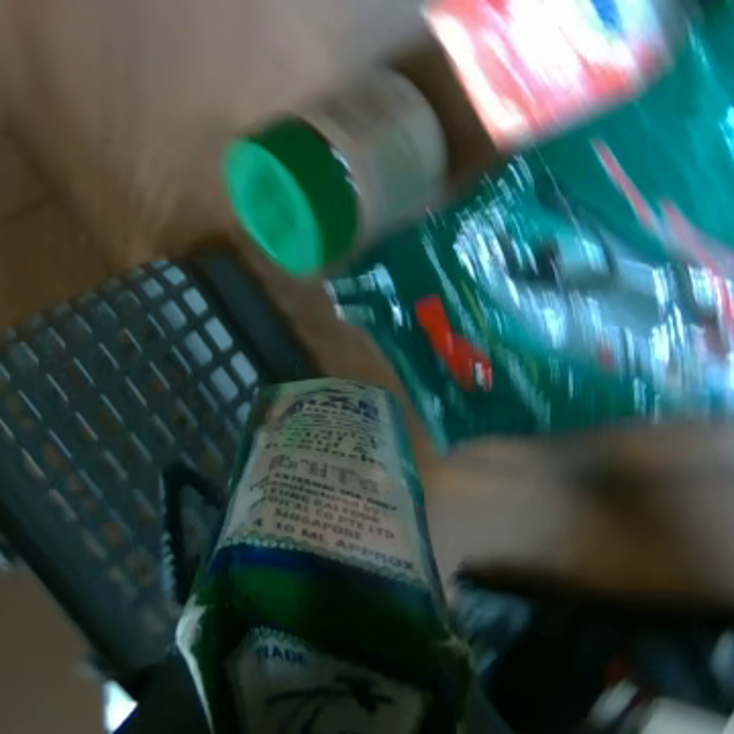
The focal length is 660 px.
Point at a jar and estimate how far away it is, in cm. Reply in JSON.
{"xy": [337, 172], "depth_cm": 27.0}
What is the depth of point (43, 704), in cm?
81.6
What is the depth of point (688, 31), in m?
0.178
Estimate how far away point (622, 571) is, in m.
0.396
